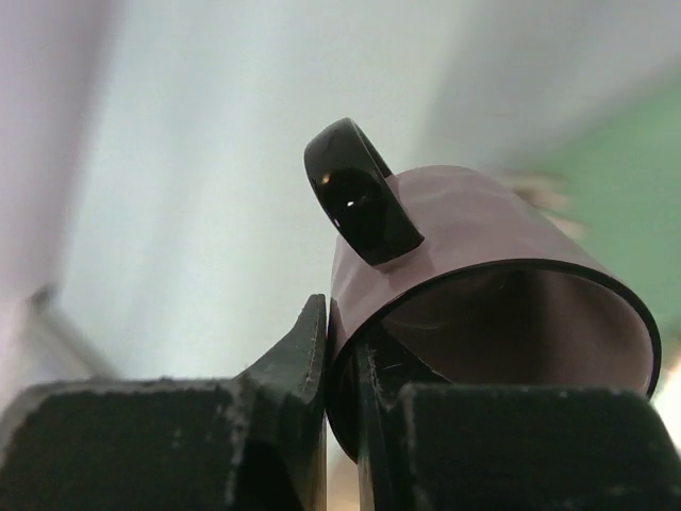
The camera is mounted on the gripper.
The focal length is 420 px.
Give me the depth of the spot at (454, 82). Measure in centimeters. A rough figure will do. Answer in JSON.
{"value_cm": 31}
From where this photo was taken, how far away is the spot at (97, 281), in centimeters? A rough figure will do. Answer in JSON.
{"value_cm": 56}
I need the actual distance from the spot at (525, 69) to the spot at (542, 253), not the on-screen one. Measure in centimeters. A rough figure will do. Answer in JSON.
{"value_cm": 24}
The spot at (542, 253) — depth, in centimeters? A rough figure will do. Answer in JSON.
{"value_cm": 10}
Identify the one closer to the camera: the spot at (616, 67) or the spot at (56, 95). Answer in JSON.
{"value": "spot at (616, 67)"}
